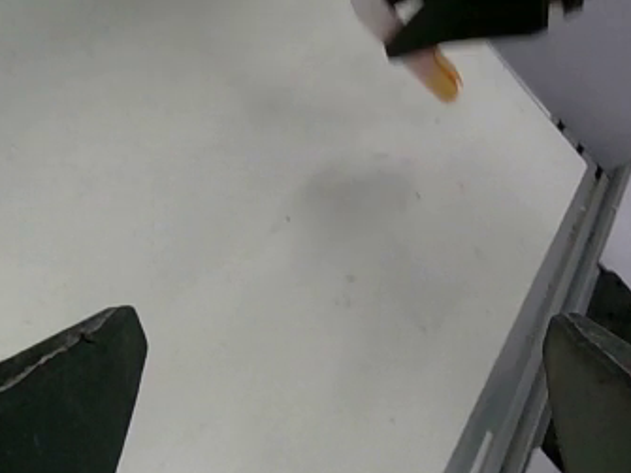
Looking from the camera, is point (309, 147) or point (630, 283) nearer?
point (309, 147)

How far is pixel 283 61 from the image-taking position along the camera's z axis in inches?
18.52

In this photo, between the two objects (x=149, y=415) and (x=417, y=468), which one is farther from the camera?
(x=417, y=468)

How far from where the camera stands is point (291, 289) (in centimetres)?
38.8

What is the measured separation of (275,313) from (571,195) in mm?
352

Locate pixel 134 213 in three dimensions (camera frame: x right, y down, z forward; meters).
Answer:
(-0.084, -0.010, 0.352)

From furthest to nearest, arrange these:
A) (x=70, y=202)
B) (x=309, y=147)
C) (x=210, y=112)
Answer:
(x=309, y=147)
(x=210, y=112)
(x=70, y=202)

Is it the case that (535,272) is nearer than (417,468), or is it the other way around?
(417,468)

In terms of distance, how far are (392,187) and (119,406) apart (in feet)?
1.157

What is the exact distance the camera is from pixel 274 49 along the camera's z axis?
0.470 m

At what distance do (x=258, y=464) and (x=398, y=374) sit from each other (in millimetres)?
107

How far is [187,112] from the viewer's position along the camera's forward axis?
0.402 meters

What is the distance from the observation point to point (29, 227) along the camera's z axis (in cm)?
31.8

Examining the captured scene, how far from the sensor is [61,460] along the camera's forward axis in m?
0.116

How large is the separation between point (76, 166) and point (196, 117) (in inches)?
3.15

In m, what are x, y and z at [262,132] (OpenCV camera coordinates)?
(-0.030, -0.059, 0.430)

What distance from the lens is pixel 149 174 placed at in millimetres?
368

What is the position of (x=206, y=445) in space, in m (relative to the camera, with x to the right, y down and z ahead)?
(-0.046, 0.089, 0.319)

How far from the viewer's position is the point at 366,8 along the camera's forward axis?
379 mm

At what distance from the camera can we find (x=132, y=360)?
149mm

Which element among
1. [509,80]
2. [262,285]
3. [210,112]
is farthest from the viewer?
[509,80]

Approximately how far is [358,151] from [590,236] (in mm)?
250

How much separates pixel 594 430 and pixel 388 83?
440mm
